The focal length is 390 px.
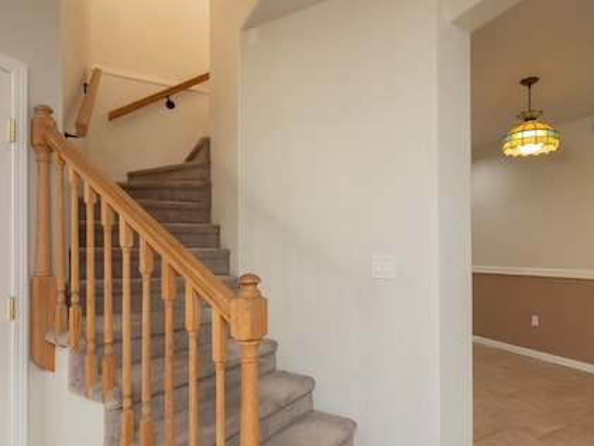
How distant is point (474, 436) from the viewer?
244 cm

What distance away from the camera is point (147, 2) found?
4339 mm

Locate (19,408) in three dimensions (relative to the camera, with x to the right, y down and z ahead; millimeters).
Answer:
(-1169, 795, 1762)

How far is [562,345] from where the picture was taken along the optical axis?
150 inches

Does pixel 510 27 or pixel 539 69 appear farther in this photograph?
pixel 539 69

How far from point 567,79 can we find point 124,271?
344 cm

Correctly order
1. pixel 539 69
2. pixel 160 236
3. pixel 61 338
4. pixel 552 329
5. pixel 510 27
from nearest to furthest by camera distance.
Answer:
1. pixel 160 236
2. pixel 61 338
3. pixel 510 27
4. pixel 539 69
5. pixel 552 329

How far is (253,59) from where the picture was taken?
2.61 metres

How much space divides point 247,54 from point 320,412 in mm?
2222

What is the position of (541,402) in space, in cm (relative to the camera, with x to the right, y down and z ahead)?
(198, 146, 290)

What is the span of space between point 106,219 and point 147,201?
1.35 m

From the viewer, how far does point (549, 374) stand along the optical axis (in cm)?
354

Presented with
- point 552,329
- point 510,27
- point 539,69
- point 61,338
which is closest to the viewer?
point 61,338

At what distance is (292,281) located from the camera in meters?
2.31

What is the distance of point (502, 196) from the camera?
4.61 m

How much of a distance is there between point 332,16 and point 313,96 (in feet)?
1.42

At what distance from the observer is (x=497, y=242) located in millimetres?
4659

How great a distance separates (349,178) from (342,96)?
0.44m

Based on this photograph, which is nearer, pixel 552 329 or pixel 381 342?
pixel 381 342

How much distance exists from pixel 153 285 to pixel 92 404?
2.79 feet

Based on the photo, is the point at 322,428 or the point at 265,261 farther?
the point at 265,261

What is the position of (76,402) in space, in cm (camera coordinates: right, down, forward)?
(-90, 75, 169)

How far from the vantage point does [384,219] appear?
1.94 meters
